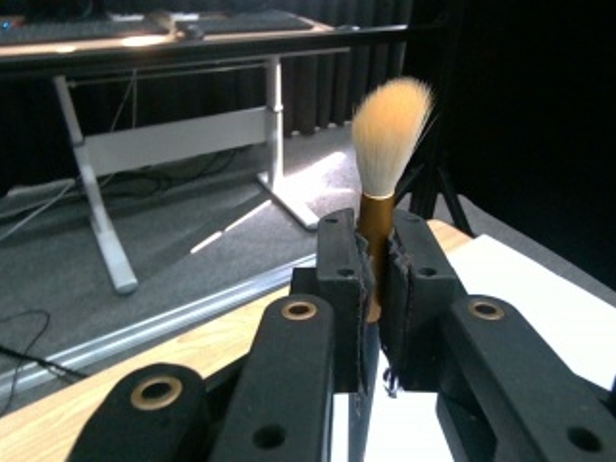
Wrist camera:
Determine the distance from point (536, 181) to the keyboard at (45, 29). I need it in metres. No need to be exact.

1.5 m

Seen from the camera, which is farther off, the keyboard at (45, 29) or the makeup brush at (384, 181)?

The keyboard

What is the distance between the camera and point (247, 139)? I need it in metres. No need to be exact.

1.8 m

